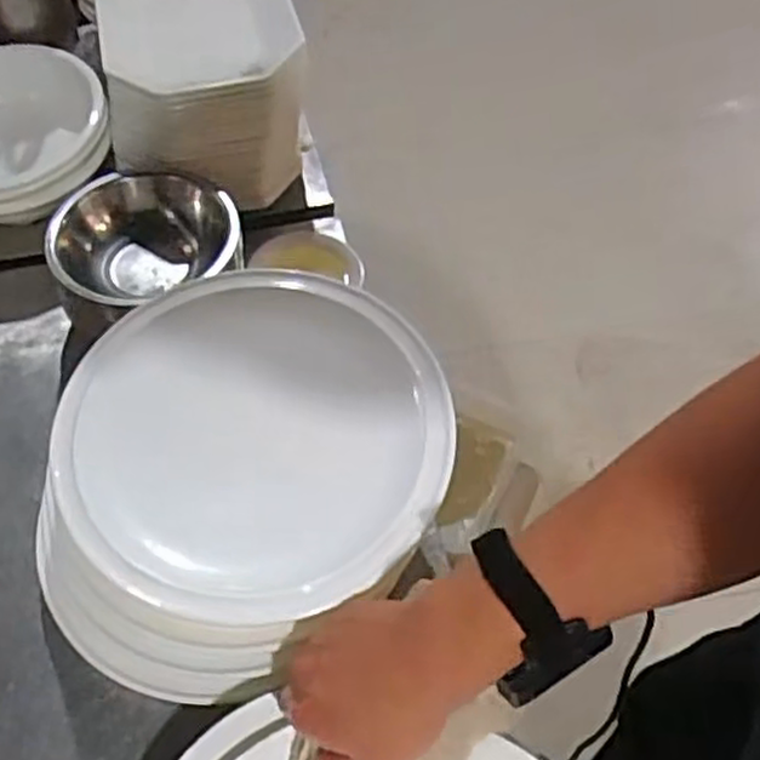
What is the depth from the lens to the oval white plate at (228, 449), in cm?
64.0
